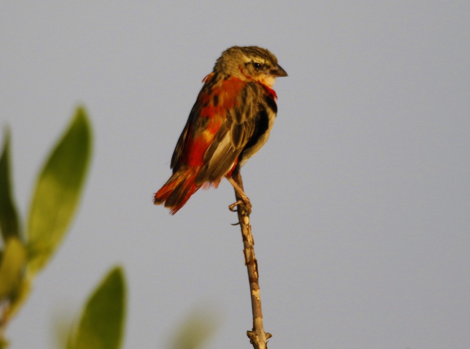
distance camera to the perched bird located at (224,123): 55.3 cm
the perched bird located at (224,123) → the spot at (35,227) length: 32.0 cm
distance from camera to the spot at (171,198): 51.8 cm
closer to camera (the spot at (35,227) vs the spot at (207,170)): the spot at (35,227)
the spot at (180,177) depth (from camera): 53.2 cm
